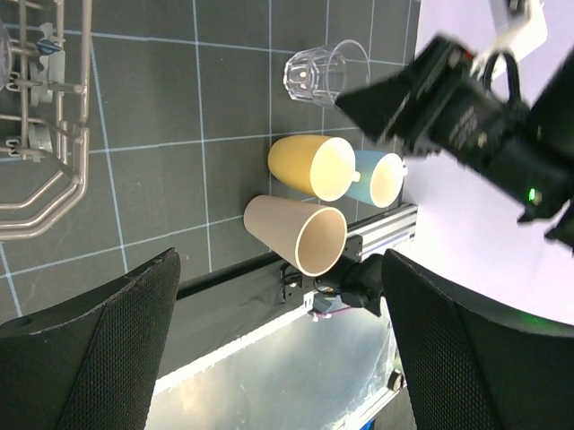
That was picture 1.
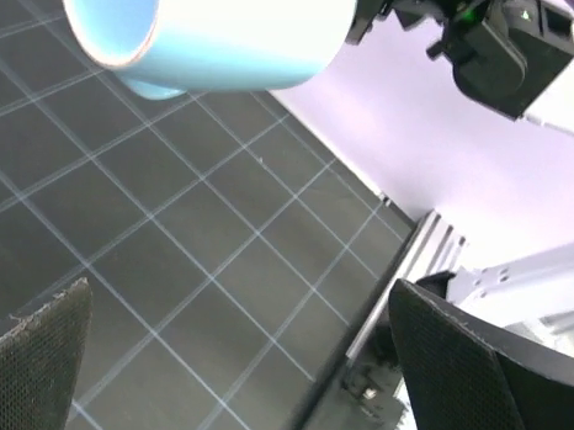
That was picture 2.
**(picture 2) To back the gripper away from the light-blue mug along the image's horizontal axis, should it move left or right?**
Right

